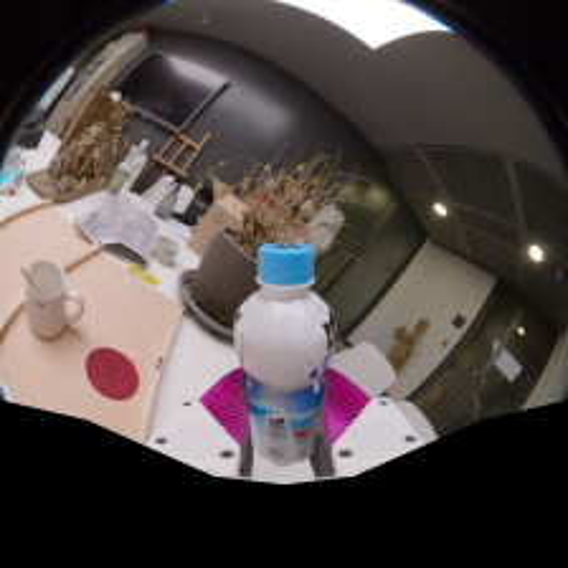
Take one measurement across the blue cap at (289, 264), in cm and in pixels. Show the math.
True size ≈ 2.5 cm
Edges: (257, 264), (313, 264)
Size in pixels = 313 - 257 = 56 px
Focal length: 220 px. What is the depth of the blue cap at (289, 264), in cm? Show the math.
Distance = focal length × true size / size in pixels = 220 × 2.5 / 56 = 9.8 cm
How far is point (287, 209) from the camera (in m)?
0.568
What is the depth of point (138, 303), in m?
0.385
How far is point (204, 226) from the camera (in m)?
0.807
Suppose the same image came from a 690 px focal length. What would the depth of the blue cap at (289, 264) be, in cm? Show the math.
Distance = focal length × true size / size in pixels = 690 × 2.5 / 56 = 30.8 cm
